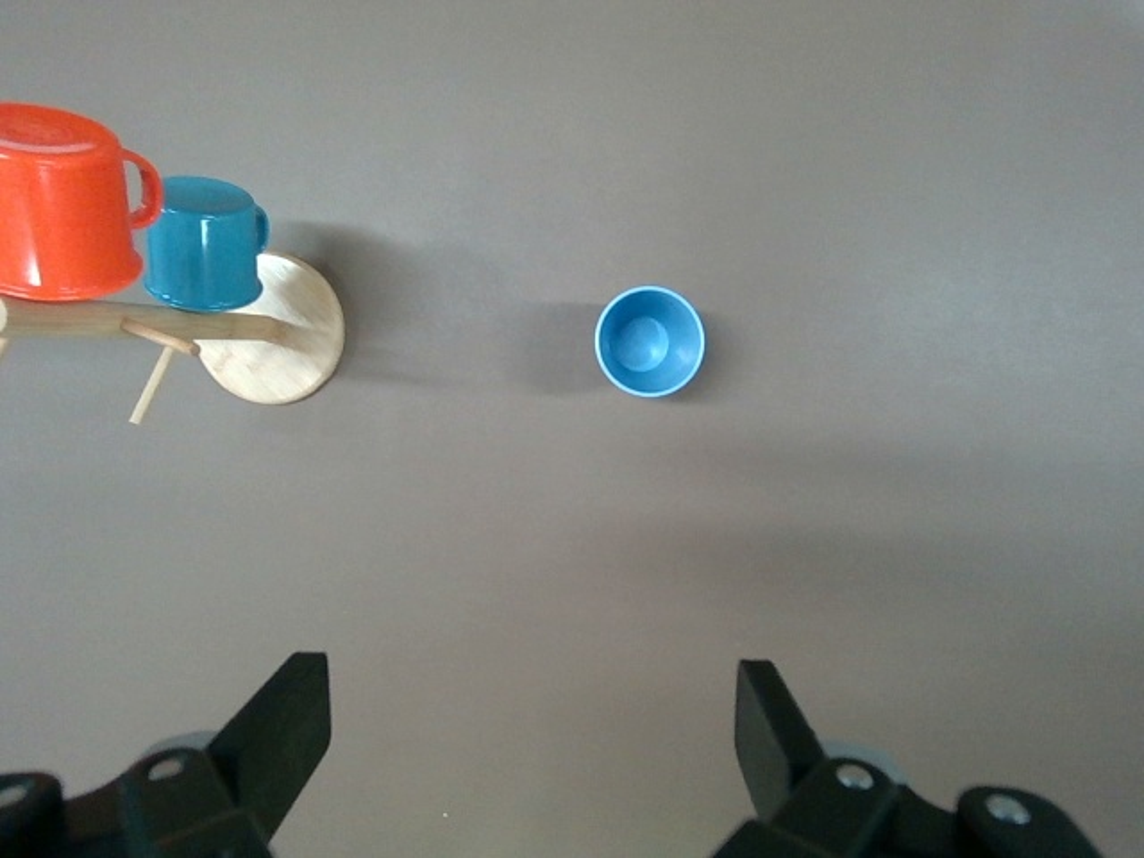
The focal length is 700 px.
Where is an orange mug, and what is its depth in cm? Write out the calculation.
Pixel: (68, 218)
Edges: (81, 117), (81, 299)
Size in pixels = 299 − 117 = 182 px
Real size ≈ 8.6 cm
Depth = focal length × real size / size in pixels = 700 × 8.6 / 182 = 33.1 cm
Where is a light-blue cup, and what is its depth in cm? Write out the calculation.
Pixel: (649, 331)
Edges: (650, 286), (650, 395)
Size in pixels = 395 − 286 = 109 px
Real size ≈ 8.4 cm
Depth = focal length × real size / size in pixels = 700 × 8.4 / 109 = 53.9 cm
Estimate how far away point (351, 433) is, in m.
0.618
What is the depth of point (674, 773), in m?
0.653
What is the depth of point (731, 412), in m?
0.609
